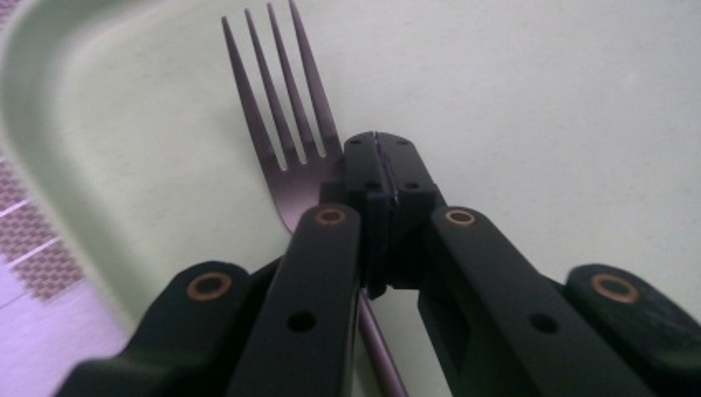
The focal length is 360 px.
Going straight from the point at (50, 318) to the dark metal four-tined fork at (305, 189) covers 7.4 centimetres.
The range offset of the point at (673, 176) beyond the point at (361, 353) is 3.1 centimetres.
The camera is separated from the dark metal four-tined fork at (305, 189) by 9.9 centimetres.
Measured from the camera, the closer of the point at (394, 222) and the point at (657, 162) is the point at (394, 222).
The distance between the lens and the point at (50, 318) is 9.3 centimetres.
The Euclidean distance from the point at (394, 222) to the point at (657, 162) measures 11.2 centimetres.
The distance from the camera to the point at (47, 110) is 9.2 centimetres.
